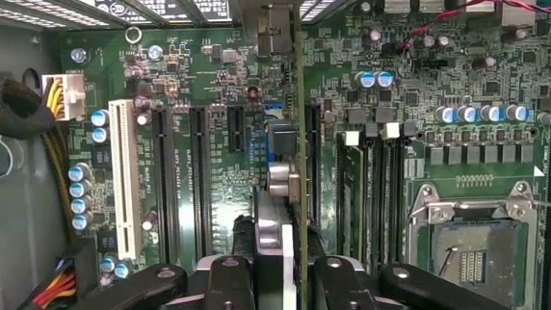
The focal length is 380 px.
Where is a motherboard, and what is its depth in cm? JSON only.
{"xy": [426, 143], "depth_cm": 21.4}
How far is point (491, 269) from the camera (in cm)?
22.1
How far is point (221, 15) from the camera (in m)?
0.184
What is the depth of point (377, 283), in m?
0.100
